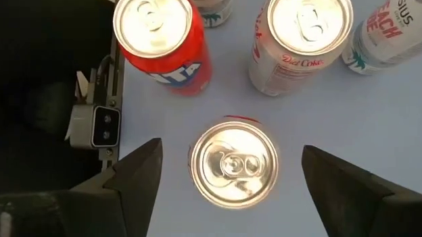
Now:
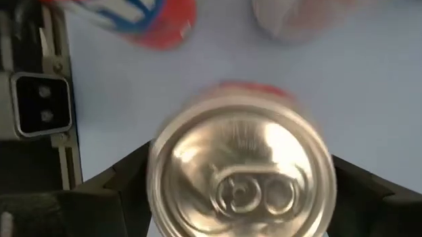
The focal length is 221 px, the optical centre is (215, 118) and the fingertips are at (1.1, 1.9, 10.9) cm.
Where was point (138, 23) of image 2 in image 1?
[181, 82]
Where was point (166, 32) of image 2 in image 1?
[193, 87]
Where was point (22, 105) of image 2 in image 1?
[96, 126]
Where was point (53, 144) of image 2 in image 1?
[99, 157]
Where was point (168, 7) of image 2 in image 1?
[198, 74]
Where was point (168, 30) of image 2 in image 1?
[194, 86]
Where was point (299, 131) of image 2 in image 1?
[261, 137]
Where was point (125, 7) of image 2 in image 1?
[179, 76]
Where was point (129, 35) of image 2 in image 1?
[174, 88]
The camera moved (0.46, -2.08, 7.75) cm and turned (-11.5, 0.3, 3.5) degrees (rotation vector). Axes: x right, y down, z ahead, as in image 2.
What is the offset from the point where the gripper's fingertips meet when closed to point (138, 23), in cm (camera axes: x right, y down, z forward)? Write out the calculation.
Same point in image 1: (181, 82)
Lens distortion: small
With the camera's turn undone = (181, 82) rotated by (11.5, -0.3, -3.5) degrees = (174, 37)
Disparity in x = 174 − 138 = 36 px
Pixels from centre = 174 − 215 = -41 px
Depth = (focal length × move right − pixels from centre × move ahead) / disparity = (221 × 0.46 − (-41) × 7.75) / 36 = (101.66 − (-317.75)) / 36 = 419.41 / 36 = 11.7 cm
Right of the camera = (x − centre x) × depth / focal length = (138 − 215) × 11.7 / 221 = -4.1 cm
Down from the camera = (y − centre y) × depth / focal length = (23 − 118) × 11.7 / 221 = -5.0 cm
Offset = (right, down, depth) − fingertips = (-4.1, -5.0, 11.7) − (1.1, 1.9, 10.9) = (-5.2, -6.9, 0.8) cm
Between the fingers? no
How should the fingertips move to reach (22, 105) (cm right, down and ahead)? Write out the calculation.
Same point in image 1: (96, 126)
Lens distortion: small
With the camera's turn undone = (96, 126) rotated by (11.5, -0.3, -3.5) degrees = (93, 89)
Disparity in x = 93 − 22 = 71 px
Pixels from centre = 93 − 215 = -122 px
Depth = (focal length × move right − pixels from centre × move ahead) / disparity = (221 × 0.46 − (-122) × 7.75) / 71 = (101.66 − (-945.5)) / 71 = 1047.16 / 71 = 14.7 cm
Right of the camera ≈ -13.0 cm
Down from the camera ≈ -0.9 cm
Offset = (right, down, depth) − fingertips = (-13.0, -0.9, 14.7) − (1.1, 1.9, 10.9) = (-14.1, -2.8, 3.8) cm
Between the fingers? no
